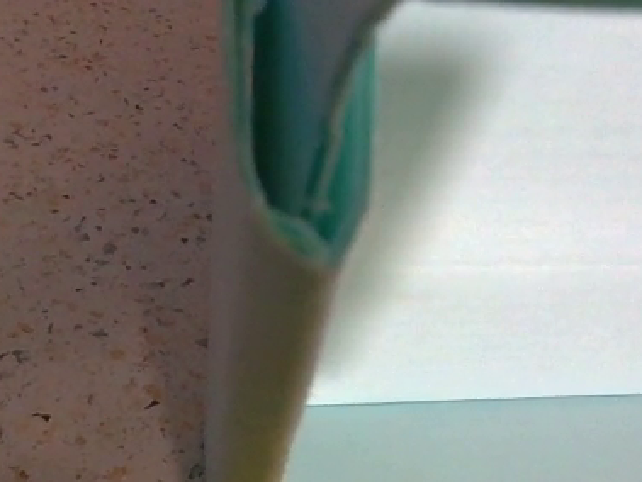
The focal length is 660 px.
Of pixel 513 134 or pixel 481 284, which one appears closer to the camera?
pixel 513 134

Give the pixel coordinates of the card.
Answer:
(275, 241)

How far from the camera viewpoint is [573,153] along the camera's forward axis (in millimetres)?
99

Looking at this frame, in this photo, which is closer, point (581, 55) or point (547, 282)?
point (581, 55)

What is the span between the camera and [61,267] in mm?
148

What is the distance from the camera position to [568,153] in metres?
0.10

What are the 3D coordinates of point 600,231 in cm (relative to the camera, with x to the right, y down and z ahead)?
(4.4, -0.1, 11.3)

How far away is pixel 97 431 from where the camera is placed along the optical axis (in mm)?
122

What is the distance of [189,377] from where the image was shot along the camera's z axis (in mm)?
137

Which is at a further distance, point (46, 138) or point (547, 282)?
point (46, 138)

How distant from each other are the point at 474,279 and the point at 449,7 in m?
0.05

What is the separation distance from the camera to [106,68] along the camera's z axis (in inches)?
8.22

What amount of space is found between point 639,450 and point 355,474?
0.213 feet

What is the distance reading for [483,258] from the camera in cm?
11.4

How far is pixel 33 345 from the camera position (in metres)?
0.13

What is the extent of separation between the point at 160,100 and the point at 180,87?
1.1cm

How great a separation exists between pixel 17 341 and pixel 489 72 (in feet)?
0.34

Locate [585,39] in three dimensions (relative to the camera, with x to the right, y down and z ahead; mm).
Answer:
(31, -24, 84)
